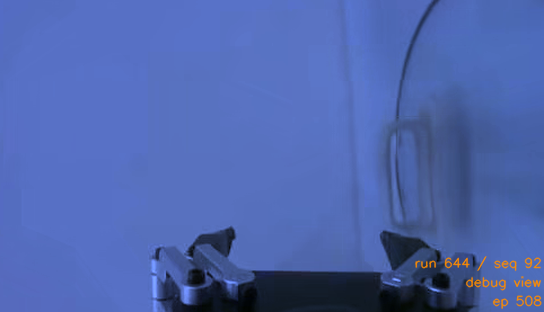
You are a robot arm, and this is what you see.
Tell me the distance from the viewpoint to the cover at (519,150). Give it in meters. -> About 0.225 m
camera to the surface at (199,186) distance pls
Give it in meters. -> About 0.664 m
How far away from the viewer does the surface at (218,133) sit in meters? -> About 0.657 m
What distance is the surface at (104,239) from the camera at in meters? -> About 0.674 m
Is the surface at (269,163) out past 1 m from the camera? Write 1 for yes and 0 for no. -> 0
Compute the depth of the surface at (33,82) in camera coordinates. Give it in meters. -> About 0.650 m
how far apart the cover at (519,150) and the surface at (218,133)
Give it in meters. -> About 0.500 m
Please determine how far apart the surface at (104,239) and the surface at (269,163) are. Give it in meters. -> About 0.319 m
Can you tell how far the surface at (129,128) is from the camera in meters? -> About 0.657 m
